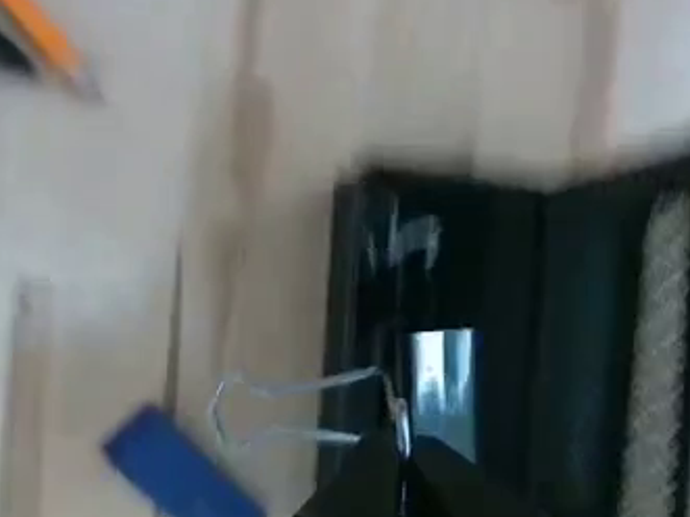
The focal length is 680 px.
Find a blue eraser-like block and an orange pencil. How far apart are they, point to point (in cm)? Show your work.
Blue eraser-like block: at (153, 453), depth: about 19.4 cm
Orange pencil: at (51, 51), depth: about 18.2 cm
Offset across the image: about 11.3 cm
Depth offset = 19.4 - 18.2 = 1.2 cm
Total distance = sqrt(offset across the image^2 + depth offset^2) = sqrt(11.3^2 + 1.2^2) = 11.4 cm
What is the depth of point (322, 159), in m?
0.203
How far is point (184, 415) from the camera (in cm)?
20.1
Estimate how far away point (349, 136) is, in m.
0.204
